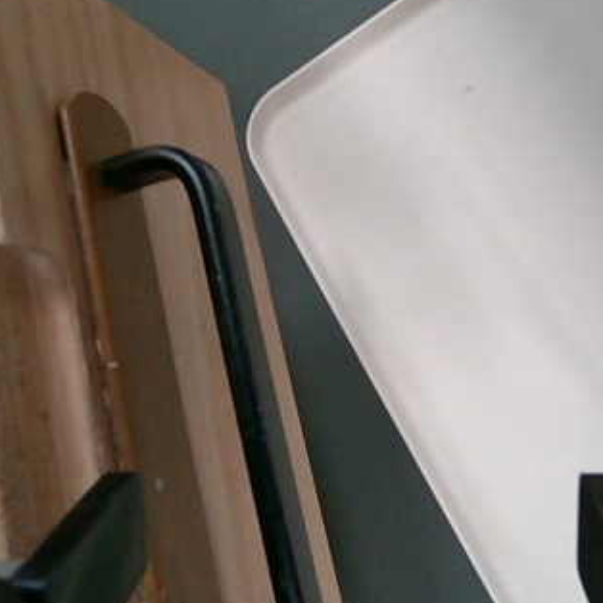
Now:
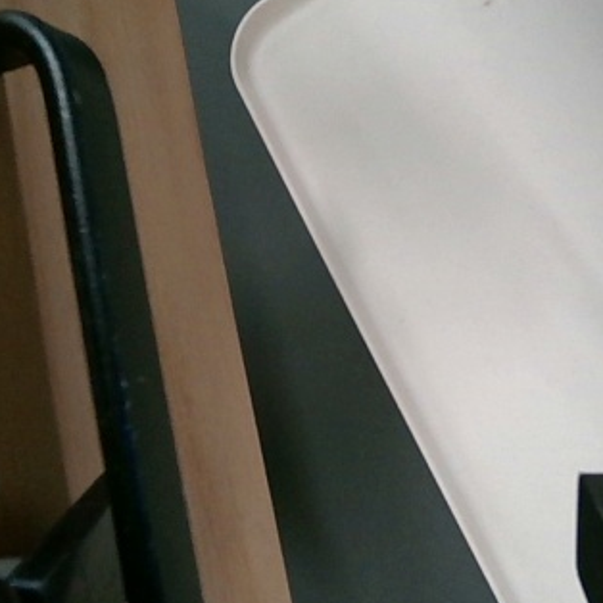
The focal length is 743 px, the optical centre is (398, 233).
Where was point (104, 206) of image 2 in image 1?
[236, 283]
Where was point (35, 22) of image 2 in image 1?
[181, 153]
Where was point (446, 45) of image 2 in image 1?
[435, 125]
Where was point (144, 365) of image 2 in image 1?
[266, 392]
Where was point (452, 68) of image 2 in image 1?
[440, 144]
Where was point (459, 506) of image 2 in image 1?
[460, 525]
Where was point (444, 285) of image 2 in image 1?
[440, 331]
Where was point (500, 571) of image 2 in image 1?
[498, 581]
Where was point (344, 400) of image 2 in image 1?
[355, 436]
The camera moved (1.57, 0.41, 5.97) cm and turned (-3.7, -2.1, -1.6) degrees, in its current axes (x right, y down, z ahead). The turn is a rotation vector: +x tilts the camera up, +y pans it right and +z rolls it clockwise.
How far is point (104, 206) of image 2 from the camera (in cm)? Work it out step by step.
Match in image 1: (236, 283)
Lens distortion: small
With the camera's turn undone = (236, 283) rotated by (3.7, 2.1, 1.6) degrees = (264, 231)
Parallax in x = 264 − 104 = 160 px
Pixels from centre = 264 − 398 = -134 px
Depth = (focal length × move right − pixels from centre × move ahead) / parallax = (743 × 1.57 − (-134) × 5.97) / 160 = (1166.51 − (-799.98)) / 160 = 1966.49 / 160 = 12.3 cm
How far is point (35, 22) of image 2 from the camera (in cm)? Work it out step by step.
Match in image 1: (181, 153)
Lens distortion: small
With the camera's turn undone = (181, 153) rotated by (3.7, 2.1, 1.6) degrees = (211, 99)
Parallax in x = 211 − 35 = 176 px
Pixels from centre = 211 − 398 = -187 px
Depth = (focal length × move right − pixels from centre × move ahead) / parallax = (743 × 1.57 − (-187) × 5.97) / 176 = (1166.51 − (-1116.39)) / 176 = 2282.9 / 176 = 13.0 cm
